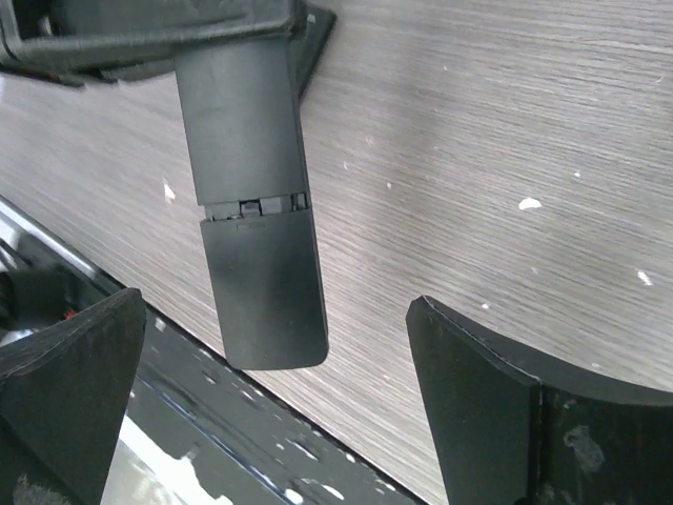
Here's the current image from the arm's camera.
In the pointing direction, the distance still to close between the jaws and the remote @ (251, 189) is 3 cm.
